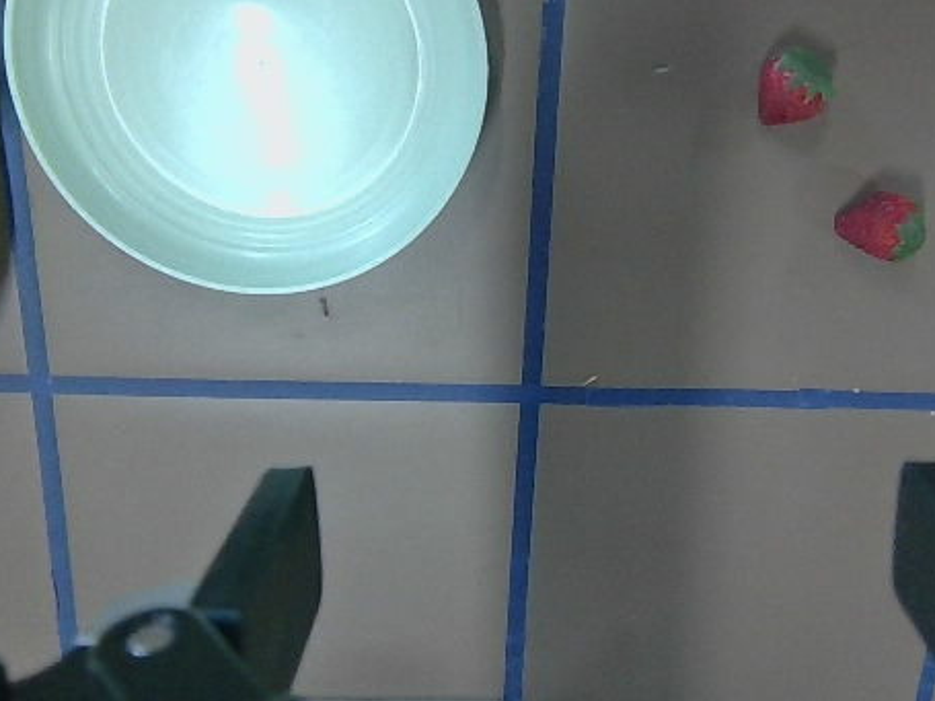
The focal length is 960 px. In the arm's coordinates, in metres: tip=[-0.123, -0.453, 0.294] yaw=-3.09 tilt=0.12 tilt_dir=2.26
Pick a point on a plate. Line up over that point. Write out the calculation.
Plate: pixel (247, 50)
Going straight down, the gripper lands at: (529, 149)
Error right in the image ≈ -0.120 m
Error up in the image ≈ 0.049 m
Image right, in the arm's axes = (cos(yaw), sin(yaw)) = (cos(-3.09), sin(-3.09)) = (-0.999, -0.052)
Image up, in the arm's axes = (-sin(yaw), cos(yaw)) = (0.052, -0.999)
Move = error right × image right + error up × image up = -0.120 × (-0.999, -0.052) + 0.049 × (0.052, -0.999) = (0.122, -0.043) m
Goal = tip + move = (-0.123, -0.453) + (0.122, -0.043) = (-0.001, -0.496) m
Length of the move = √(0.122² + (-0.043)²) = 0.129 m
Lined up to begin with (within 0.02 m)? 0.129 ≥ 0.02, so no
